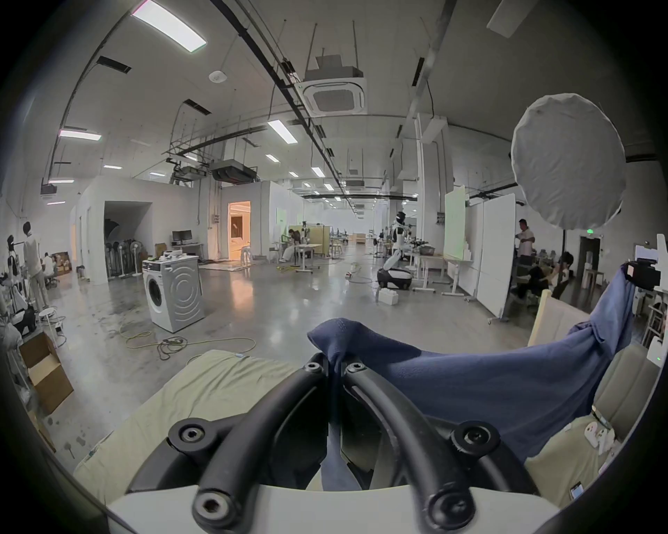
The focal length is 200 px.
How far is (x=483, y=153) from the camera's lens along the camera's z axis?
17.257 ft

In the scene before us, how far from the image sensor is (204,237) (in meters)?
6.505

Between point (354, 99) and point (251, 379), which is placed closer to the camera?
point (251, 379)

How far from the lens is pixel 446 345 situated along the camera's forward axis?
1.782 m

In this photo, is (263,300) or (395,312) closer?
(395,312)

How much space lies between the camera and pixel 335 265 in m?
6.440

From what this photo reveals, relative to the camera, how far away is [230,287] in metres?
3.853

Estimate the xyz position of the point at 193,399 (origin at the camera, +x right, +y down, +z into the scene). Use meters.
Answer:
(-0.576, 0.541, 0.558)

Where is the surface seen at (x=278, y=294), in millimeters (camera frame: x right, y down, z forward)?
(-1028, 499, 3522)

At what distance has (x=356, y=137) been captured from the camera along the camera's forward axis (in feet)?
22.160

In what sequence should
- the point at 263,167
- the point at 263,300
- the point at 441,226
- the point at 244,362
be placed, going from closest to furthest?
the point at 244,362 → the point at 263,300 → the point at 441,226 → the point at 263,167

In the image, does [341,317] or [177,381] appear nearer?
[177,381]

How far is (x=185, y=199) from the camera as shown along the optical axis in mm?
5909

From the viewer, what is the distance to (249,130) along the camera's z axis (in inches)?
152.51

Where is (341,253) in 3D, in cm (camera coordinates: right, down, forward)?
(28.3, -54.3, 737.2)

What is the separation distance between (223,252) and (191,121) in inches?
207.36

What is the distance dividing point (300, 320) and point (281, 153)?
7340 millimetres

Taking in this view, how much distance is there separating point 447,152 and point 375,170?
364.7 cm

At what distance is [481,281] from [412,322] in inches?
63.82

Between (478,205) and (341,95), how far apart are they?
9.812ft

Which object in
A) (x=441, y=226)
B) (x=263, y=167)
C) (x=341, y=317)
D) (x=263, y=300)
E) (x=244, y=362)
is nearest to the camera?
(x=244, y=362)

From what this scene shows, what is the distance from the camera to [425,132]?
3.431m

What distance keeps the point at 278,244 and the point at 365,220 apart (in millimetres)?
3385
